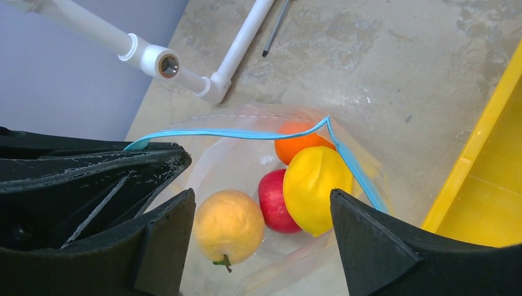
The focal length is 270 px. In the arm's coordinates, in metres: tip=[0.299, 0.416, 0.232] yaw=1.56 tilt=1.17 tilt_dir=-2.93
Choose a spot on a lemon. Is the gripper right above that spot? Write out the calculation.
Lemon: pixel (317, 174)
Where the gripper would land: (317, 212)
Offset right in the image ≈ 0.005 m
Offset up in the image ≈ 0.032 m
Image right, in the arm's axes = (cos(yaw), sin(yaw)) = (cos(1.56), sin(1.56)) = (0.011, 1.000)
Image up, in the arm's axes = (-sin(yaw), cos(yaw)) = (-1.000, 0.011)
Move = offset right · image right + offset up · image up = 0.005 · (0.011, 1.000) + 0.032 · (-1.000, 0.011) = (-0.032, 0.005) m
Target = tip + move = (0.299, 0.416) + (-0.032, 0.005) = (0.267, 0.421) m
Length of the move = √((-0.032)² + 0.005²) = 0.032 m
Lined up (within 0.02 m)? 0.032 ≥ 0.02, so no
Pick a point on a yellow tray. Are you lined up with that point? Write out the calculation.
Yellow tray: pixel (475, 212)
Where the gripper would land: (317, 212)
Offset right in the image ≈ 0.132 m
Offset up in the image ≈ 0.001 m
Image right, in the arm's axes = (cos(yaw), sin(yaw)) = (cos(1.56), sin(1.56)) = (0.011, 1.000)
Image up, in the arm's axes = (-sin(yaw), cos(yaw)) = (-1.000, 0.011)
Move = offset right · image right + offset up · image up = 0.132 · (0.011, 1.000) + 0.001 · (-1.000, 0.011) = (0.000, 0.132) m
Target = tip + move = (0.299, 0.416) + (0.000, 0.132) = (0.299, 0.548) m
Length of the move = √(0.000² + 0.132²) = 0.132 m
Lined up (within 0.02 m)? 0.132 ≥ 0.02, so no
